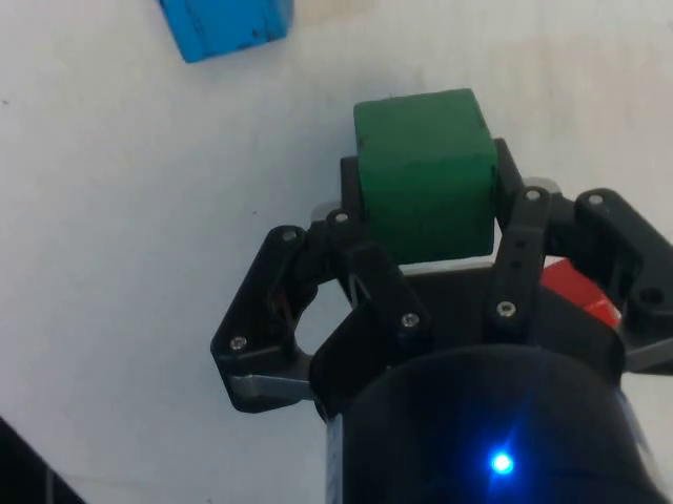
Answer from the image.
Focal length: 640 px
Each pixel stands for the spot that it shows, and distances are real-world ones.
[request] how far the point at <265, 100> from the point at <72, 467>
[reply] 41.1 cm
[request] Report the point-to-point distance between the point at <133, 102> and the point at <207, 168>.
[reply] 5.4 cm
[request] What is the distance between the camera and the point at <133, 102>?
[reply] 35.5 cm
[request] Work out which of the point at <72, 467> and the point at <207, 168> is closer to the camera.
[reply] The point at <207, 168>
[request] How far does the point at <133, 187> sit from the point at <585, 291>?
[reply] 28.1 cm
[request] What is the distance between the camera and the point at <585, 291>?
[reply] 38.8 cm
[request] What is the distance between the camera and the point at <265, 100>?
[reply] 35.2 cm
